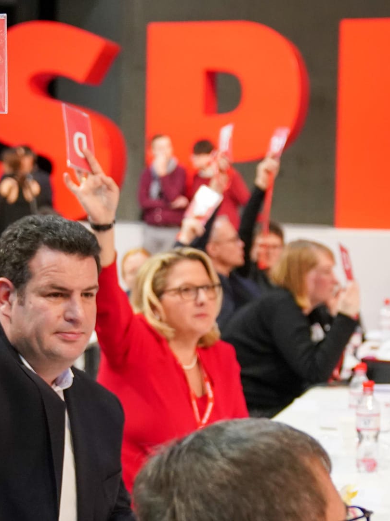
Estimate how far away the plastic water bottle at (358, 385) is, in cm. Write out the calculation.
Edges: (364, 362), (350, 408)
Actual size ~ 18.7 cm
Size in pixels = sqrt((364 - 350)**2 + (408 - 362)**2) = 48 px
Focal length ~ 940 px
Depth = focal length * actual size / size in pixels = 940 * 18.7 / 48 = 366.2 cm
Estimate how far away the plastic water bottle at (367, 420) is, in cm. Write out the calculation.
Edges: (368, 380), (367, 472)
Actual size ~ 29.6 cm
Size in pixels = sqrt((368 - 367)**2 + (472 - 380)**2) = 92 px
Depth = focal length * actual size / size in pixels = 940 * 29.6 / 92 = 302.4 cm
